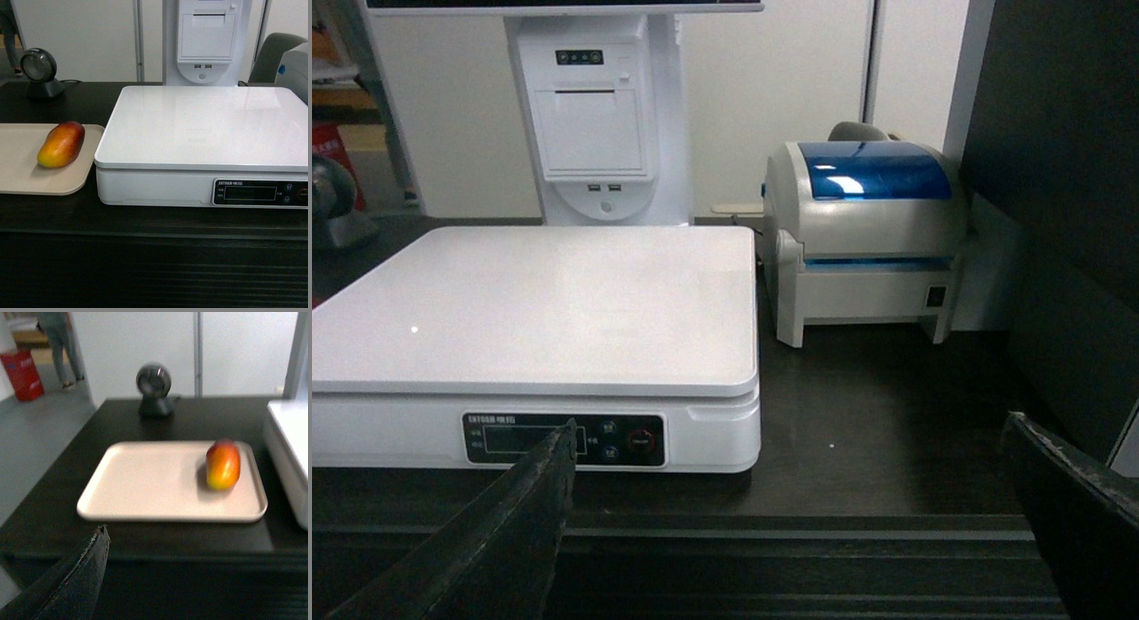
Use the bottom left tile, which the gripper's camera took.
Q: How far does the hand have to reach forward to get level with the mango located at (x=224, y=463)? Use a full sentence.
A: Depth-wise, along the approach, the mango located at (x=224, y=463) lies in front of the fingers by 298 mm.
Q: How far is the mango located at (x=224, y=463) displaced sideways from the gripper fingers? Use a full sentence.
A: The left-right offset of the mango located at (x=224, y=463) with respect to the end effector is 52 mm right.
